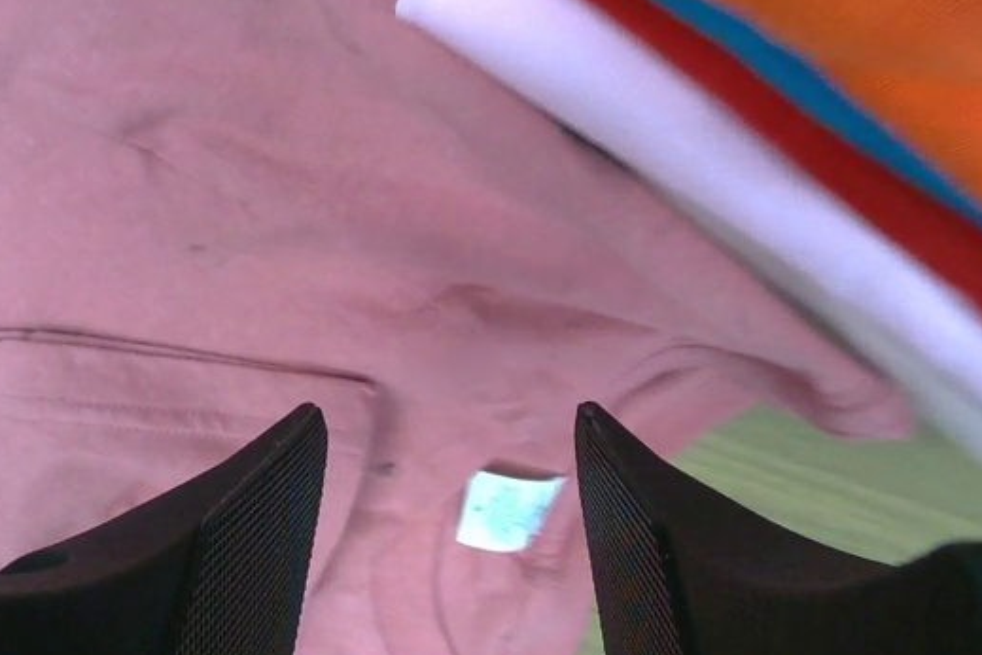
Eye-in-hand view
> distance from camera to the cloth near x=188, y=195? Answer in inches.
Approx. 7.5 inches.
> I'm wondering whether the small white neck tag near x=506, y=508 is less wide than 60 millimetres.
Yes.
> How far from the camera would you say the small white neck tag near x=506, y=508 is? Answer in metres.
Approx. 0.238 metres.
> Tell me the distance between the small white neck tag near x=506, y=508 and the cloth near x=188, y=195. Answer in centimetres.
Approx. 13.3 centimetres.
